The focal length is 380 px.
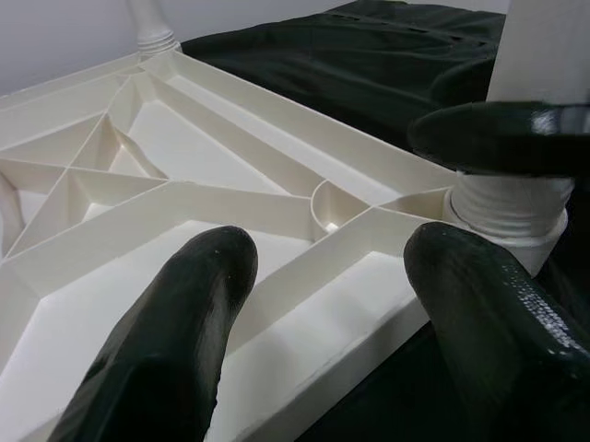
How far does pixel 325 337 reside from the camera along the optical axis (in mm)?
159

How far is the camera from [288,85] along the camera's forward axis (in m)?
0.39

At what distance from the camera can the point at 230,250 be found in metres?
0.09

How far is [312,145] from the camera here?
27.3cm

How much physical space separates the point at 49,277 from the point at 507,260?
224 millimetres

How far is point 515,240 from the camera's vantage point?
0.16m

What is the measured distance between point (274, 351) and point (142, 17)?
1.404 feet

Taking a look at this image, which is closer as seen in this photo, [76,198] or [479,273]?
[479,273]

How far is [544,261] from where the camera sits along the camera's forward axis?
0.17 meters

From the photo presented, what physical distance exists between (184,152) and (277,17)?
0.35 m

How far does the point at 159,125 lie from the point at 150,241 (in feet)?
0.52

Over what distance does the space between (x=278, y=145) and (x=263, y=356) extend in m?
0.16

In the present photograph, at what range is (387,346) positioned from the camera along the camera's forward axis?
153 millimetres

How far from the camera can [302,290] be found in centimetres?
17.5

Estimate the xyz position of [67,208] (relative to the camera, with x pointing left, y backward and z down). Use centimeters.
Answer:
(14.6, -23.7, -0.8)

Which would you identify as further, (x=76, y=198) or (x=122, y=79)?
(x=122, y=79)

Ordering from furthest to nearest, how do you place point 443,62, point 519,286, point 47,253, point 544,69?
point 443,62
point 47,253
point 544,69
point 519,286

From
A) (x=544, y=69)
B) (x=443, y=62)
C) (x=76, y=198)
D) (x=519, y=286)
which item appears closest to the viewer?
(x=519, y=286)

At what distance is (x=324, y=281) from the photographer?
0.18m

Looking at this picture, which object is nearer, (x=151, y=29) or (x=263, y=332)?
(x=263, y=332)

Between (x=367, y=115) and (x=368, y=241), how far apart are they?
0.554ft

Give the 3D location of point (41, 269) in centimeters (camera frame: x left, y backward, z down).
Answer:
(13.9, -20.4, 2.6)

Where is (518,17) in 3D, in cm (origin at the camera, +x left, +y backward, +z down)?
(-7.5, -12.7, -7.0)
